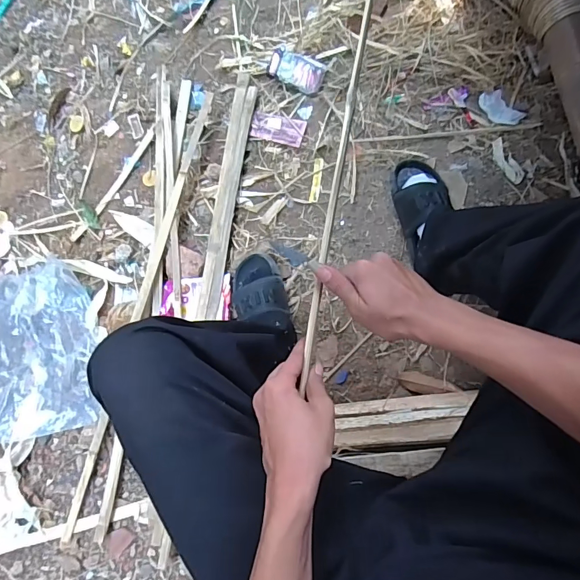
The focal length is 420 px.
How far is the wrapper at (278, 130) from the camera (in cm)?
89.4
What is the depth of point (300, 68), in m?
0.88
